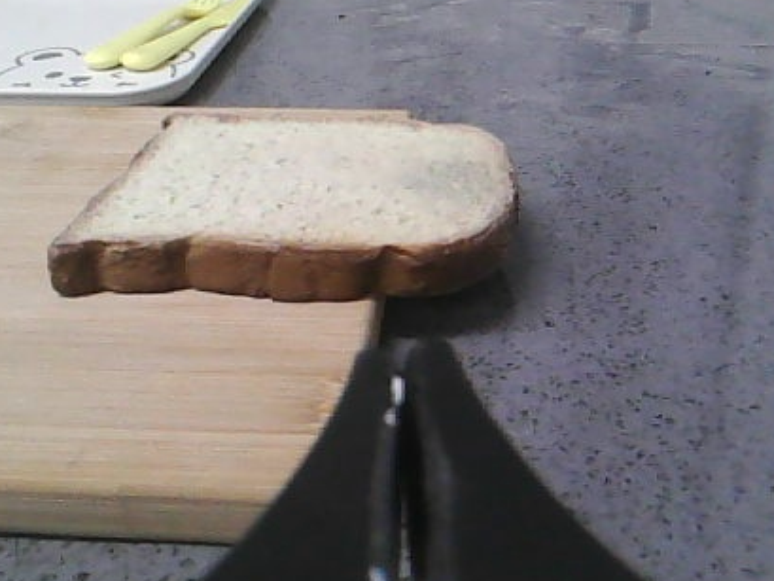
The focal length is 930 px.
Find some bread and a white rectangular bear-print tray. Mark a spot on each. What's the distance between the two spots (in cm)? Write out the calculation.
Bread: at (284, 205), depth ≈ 30.1 cm
White rectangular bear-print tray: at (8, 38), depth ≈ 59.0 cm
Difference in the image plane ≈ 22.6 cm
Depth difference = 59.0 - 30.1 = 28.9 cm
Distance = sqrt(difference in the image plane^2 + depth difference^2) = sqrt(22.6^2 + 28.9^2) = 36.7 cm
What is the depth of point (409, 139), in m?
0.348
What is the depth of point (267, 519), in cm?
7.6
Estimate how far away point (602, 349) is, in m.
0.279
